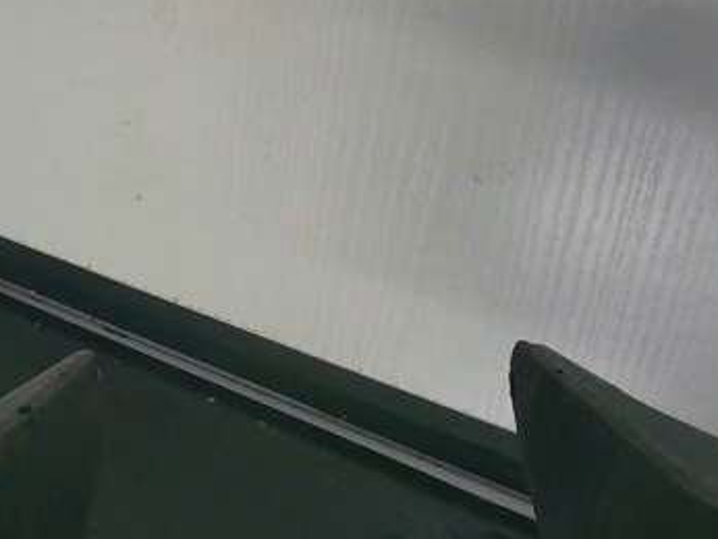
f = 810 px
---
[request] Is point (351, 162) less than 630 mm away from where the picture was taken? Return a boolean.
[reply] True
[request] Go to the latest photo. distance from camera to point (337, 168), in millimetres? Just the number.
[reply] 265
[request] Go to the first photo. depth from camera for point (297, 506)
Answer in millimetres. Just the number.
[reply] 327
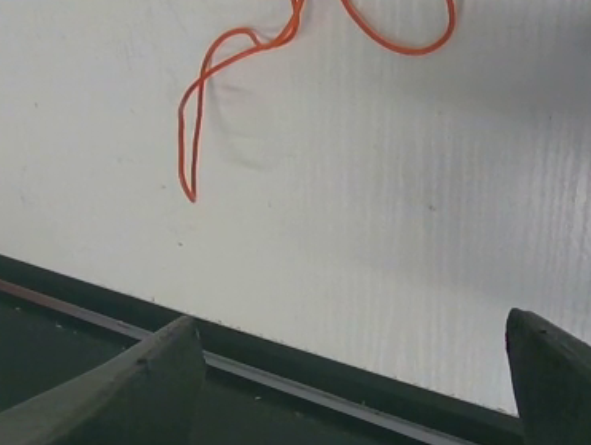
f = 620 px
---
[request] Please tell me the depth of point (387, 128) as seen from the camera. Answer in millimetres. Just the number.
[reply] 222
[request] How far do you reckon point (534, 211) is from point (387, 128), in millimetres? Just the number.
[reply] 59
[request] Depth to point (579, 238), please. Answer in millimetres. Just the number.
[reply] 197
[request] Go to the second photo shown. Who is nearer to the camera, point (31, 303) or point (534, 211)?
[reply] point (534, 211)
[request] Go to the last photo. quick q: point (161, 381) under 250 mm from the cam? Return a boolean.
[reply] True
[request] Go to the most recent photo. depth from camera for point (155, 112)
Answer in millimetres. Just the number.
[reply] 283
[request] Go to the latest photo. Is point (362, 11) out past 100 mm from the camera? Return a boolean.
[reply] True
